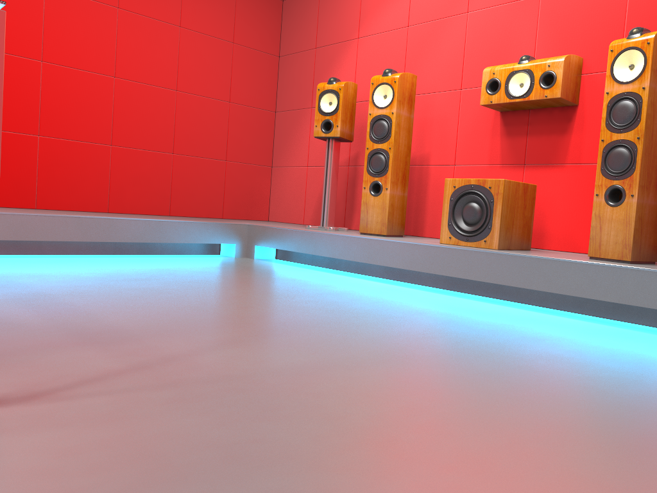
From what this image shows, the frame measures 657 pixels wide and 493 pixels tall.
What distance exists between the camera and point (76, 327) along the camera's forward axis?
163 centimetres

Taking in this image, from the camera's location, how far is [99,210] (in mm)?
4208

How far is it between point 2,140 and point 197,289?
7.16ft

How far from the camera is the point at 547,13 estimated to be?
3347 mm

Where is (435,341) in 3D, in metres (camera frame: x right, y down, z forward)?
(0.34, 0.30, 1.79)

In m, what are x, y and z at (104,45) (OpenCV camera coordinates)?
(-1.62, -1.45, 4.12)

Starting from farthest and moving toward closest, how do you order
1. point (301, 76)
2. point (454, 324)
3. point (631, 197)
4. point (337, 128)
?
point (301, 76)
point (337, 128)
point (631, 197)
point (454, 324)

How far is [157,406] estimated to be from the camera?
106 cm

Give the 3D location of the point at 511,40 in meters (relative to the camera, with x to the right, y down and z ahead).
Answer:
(1.13, -1.27, 3.51)

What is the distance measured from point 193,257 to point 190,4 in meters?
2.10

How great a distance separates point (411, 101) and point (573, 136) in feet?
3.28

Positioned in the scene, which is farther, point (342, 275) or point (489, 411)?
point (342, 275)

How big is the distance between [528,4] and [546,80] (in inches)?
24.0

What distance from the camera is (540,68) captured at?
10.3 ft

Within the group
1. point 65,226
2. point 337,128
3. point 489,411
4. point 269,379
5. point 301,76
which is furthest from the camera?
point 301,76

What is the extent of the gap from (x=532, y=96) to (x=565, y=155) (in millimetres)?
396

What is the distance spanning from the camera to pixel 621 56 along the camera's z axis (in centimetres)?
256

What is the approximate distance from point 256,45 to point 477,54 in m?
2.14

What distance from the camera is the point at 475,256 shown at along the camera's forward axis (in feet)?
9.11

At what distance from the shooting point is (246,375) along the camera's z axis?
1288 mm

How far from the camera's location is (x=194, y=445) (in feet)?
2.96

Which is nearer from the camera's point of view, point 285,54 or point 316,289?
point 316,289

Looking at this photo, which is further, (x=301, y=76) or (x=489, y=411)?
(x=301, y=76)
